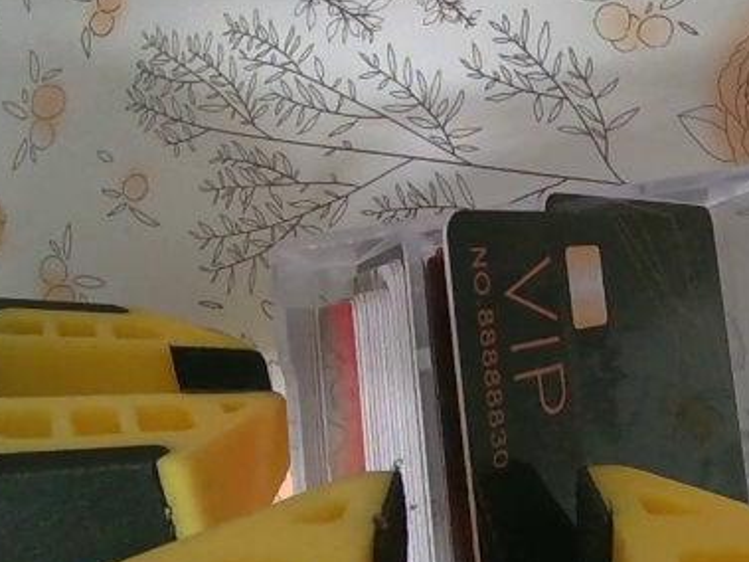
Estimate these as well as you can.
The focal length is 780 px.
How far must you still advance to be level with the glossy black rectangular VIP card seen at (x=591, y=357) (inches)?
0.9 in
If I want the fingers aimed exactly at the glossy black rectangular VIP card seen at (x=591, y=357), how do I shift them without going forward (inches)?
right by 0.6 in, then up by 0.2 in
